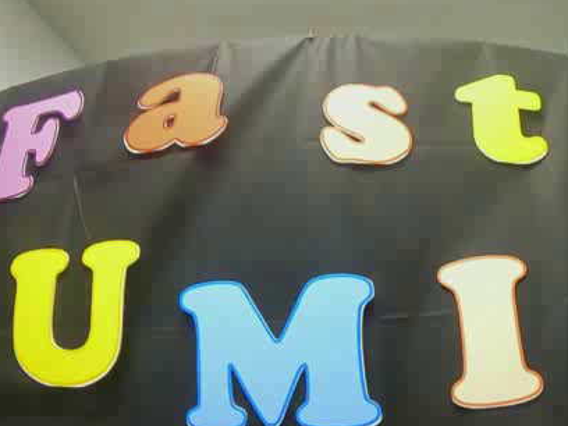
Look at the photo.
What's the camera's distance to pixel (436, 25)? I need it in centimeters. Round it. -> That's 104 cm.
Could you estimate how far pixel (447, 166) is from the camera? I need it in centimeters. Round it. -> 82 cm.
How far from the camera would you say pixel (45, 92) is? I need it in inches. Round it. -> I'd say 40 in.
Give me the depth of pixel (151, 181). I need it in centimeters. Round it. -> Approximately 85 cm.
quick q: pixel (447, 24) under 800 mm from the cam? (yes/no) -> no
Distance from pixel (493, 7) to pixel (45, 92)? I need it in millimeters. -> They're about 1211 mm apart.
